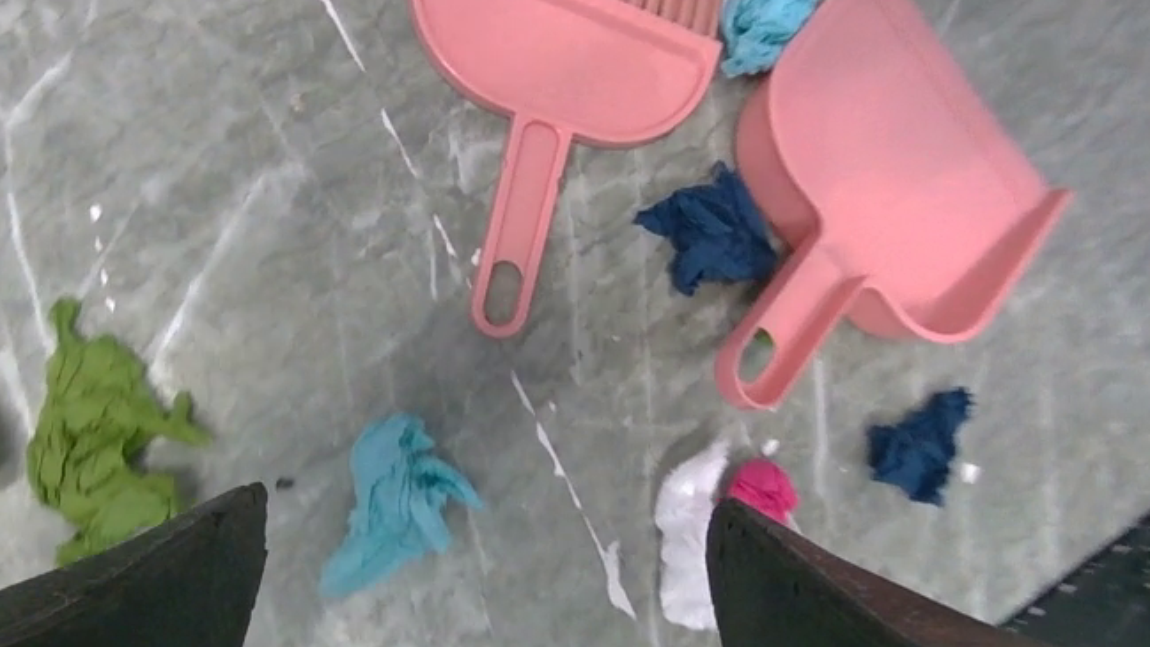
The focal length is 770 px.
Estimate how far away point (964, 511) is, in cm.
34.6
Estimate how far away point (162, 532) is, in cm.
11.5
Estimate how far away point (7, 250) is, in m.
0.239
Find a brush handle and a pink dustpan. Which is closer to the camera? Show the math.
Brush handle: pixel (536, 155), depth: about 28.0 cm
Pink dustpan: pixel (911, 208), depth: about 33.0 cm
Comparison: 28.0 < 33.0
Closer: brush handle
